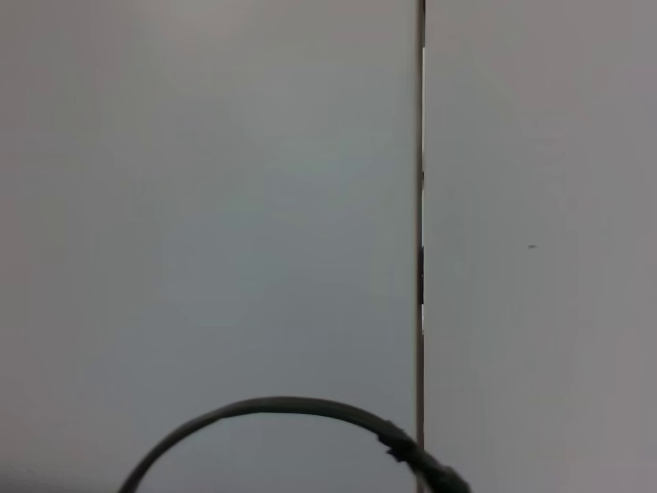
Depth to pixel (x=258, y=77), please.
Along the camera's viewing axis, pixel (x=258, y=77) is 18.7 inches out.
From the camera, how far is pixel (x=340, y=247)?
In this image, the depth of pixel (x=340, y=247) is roughly 17.8 inches.
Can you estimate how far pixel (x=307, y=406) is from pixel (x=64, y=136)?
A string stretched from pixel (x=64, y=136) to pixel (x=307, y=406) would measure 11.8 inches.
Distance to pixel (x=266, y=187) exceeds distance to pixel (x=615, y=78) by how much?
From the viewpoint, pixel (x=266, y=187) is farther than pixel (x=615, y=78) by approximately 2.7 inches.
